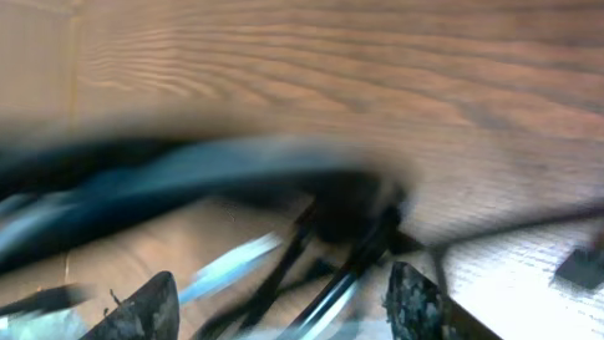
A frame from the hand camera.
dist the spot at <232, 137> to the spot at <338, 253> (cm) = 16.1
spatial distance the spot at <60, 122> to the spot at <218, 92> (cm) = 51.6
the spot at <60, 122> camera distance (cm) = 75.3
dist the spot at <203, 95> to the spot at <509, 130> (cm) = 30.7
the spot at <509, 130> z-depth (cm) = 22.2
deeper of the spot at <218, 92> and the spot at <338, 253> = spot at <218, 92>
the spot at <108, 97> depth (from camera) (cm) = 62.5
